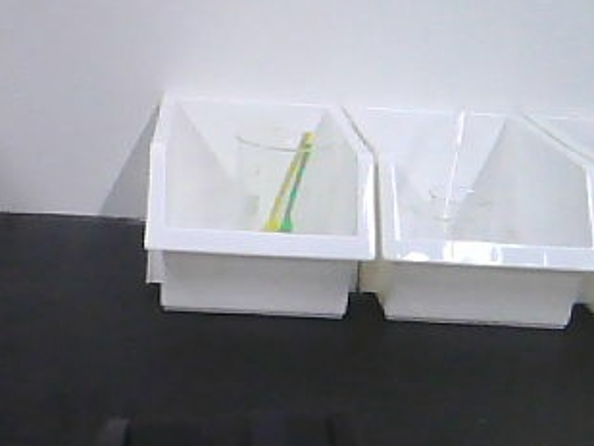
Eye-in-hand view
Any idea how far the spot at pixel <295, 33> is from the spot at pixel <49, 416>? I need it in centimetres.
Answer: 42.5cm
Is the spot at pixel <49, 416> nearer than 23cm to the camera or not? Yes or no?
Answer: no
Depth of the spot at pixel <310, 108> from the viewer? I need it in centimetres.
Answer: 81.8cm
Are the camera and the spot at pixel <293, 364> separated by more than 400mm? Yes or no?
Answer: yes
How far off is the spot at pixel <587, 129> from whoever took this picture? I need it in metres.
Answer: 0.851m
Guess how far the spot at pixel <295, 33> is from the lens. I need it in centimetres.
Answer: 80.6cm
